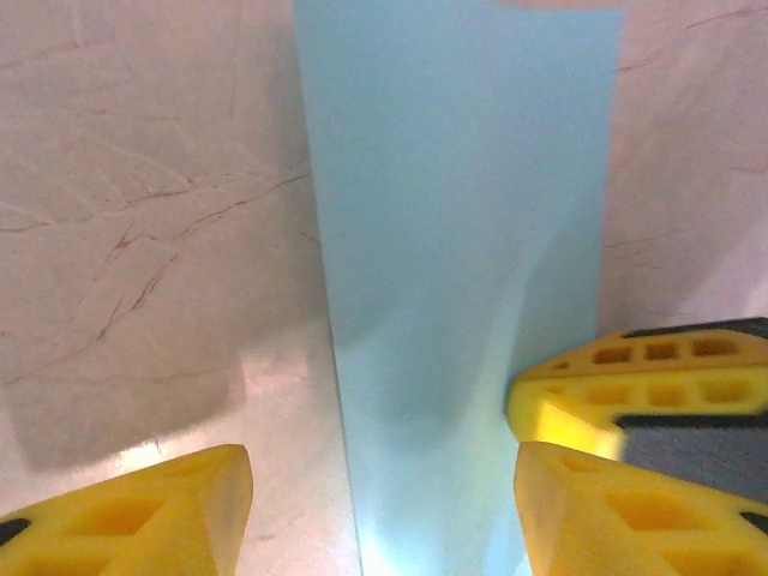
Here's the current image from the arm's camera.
Euclidean distance, fingertips → the paper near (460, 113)? A rough figure will do. ~8 cm.
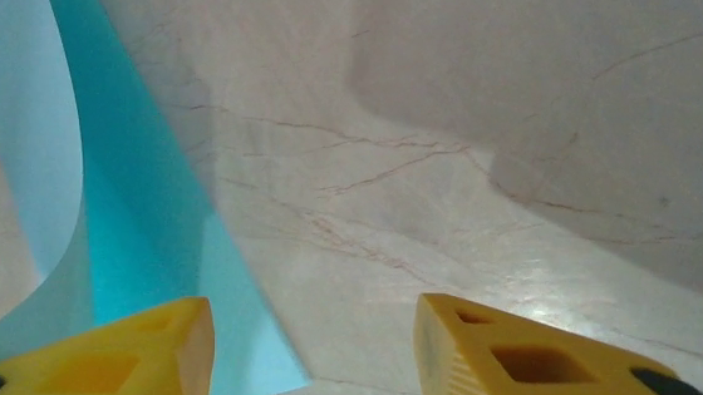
Euclidean distance, fingertips → the paper near (161, 242)? A rough figure will do. ~11 cm.
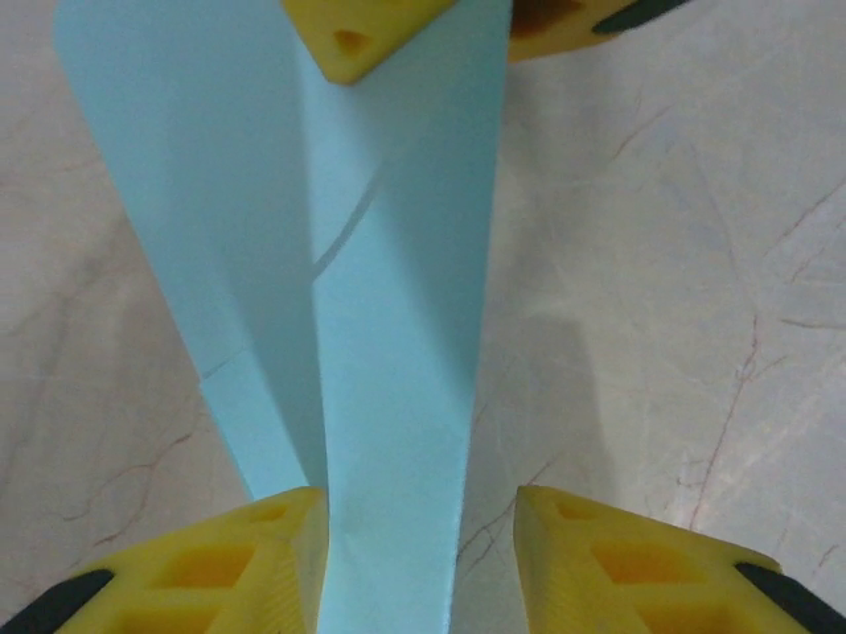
Euclidean distance, fingertips → the creased light turquoise-blue paper plane? A rough figure will do. ~8 cm.
